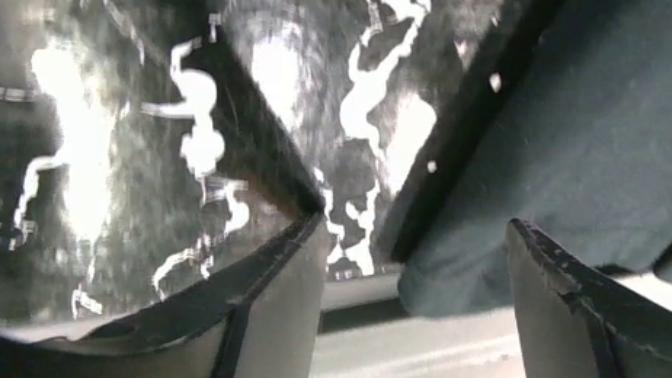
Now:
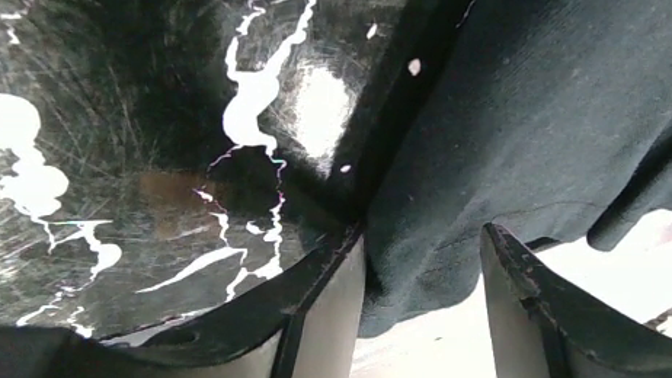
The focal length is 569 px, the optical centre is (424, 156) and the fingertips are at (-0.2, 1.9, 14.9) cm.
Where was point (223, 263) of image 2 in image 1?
[323, 238]
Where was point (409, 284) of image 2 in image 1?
[470, 278]
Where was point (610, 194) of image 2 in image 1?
out of view
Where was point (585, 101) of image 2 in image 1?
[650, 124]
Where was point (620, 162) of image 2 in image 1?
out of view
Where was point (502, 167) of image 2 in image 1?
[570, 180]
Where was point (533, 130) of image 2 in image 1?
[599, 144]
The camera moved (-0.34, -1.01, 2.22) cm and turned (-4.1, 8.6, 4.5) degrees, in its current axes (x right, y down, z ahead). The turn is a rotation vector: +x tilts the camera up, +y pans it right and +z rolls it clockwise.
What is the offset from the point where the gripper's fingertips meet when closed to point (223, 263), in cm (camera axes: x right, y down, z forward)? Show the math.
Same point in image 1: (323, 238)
Lens distortion: small
Without the rotation = (323, 238) rotated by (4.1, -8.6, -4.5) degrees = (239, 210)
Parallax in y = 210 − 263 = -53 px
Pixels from centre = 210 − 156 = 54 px
Depth = (focal length × move down − pixels from centre × move ahead) ÷ parallax = (569 × (-1.01) − 54 × 2.22) ÷ (-53) = (-574.69 − 119.88) ÷ (-53) = -694.57 ÷ (-53) = 13.1 cm
Right of the camera = (x − centre x) × depth ÷ focal length = (223 − 424) × 13.1 ÷ 569 = -4.6 cm
Down from the camera = (y − centre y) × depth ÷ focal length = (263 − 156) × 13.1 ÷ 569 = 2.5 cm
From the fingertips = (right, down, depth) − fingertips = (-4.6, 2.5, 13.1) − (-0.2, 1.9, 14.9) = (-4.4, 0.6, -1.8) cm
Is that point where the fingertips would close? maybe
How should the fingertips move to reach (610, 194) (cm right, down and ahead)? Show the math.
Same point in image 1: out of view, so can't triangulate
Depth by eye ≈ 20.4 cm
Right of the camera = (x − centre x) × depth ÷ focal length = (610 − 424) × 20.4 ÷ 569 = 6.7 cm
Down from the camera = (y − centre y) × depth ÷ focal length = (194 − 156) × 20.4 ÷ 569 = 1.4 cm
From the fingertips = (right, down, depth) − fingertips = (6.7, 1.4, 20.4) − (-0.2, 1.9, 14.9) = (6.9, -0.5, 5.5) cm
Is that point where the fingertips would close? no
